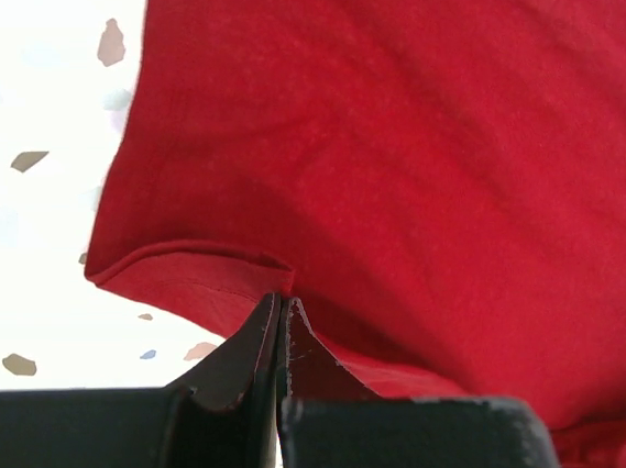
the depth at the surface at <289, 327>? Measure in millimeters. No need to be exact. Approx. 108mm.
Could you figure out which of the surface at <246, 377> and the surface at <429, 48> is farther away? The surface at <429, 48>.
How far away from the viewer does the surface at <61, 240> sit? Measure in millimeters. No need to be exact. Approx. 222mm.
